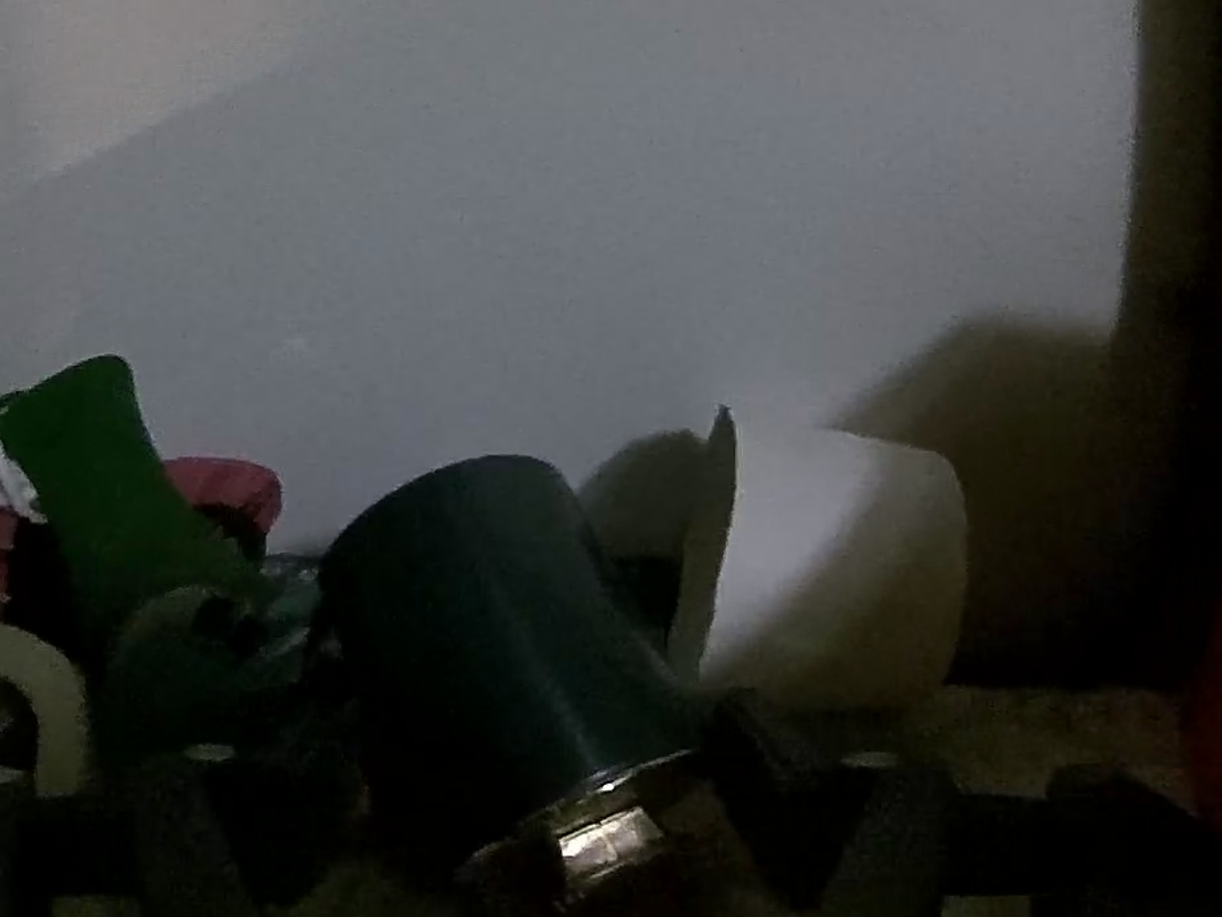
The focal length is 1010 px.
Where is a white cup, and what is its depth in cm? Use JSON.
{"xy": [823, 562], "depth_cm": 17.4}
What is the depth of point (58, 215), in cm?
21.9
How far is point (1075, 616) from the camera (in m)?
0.216
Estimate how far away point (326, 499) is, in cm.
24.1
